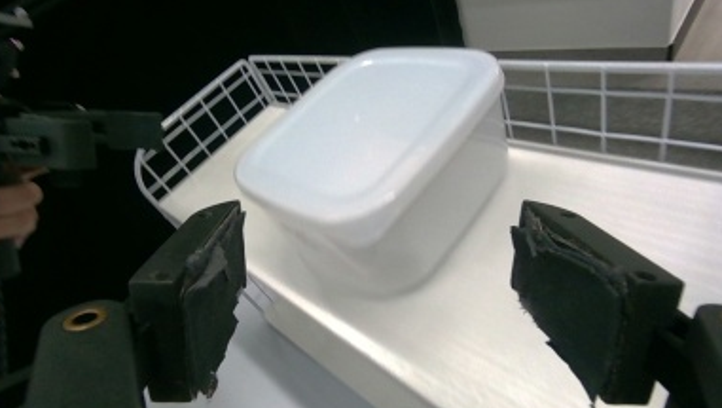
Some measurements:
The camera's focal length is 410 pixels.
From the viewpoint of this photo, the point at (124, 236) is 100 cm away.
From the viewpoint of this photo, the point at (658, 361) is 7 cm away.
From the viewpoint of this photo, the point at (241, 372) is 45 cm away.
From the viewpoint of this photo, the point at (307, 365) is 43 cm away.
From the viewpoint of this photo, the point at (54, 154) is 20 cm away.
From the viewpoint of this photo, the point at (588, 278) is 7 cm away.
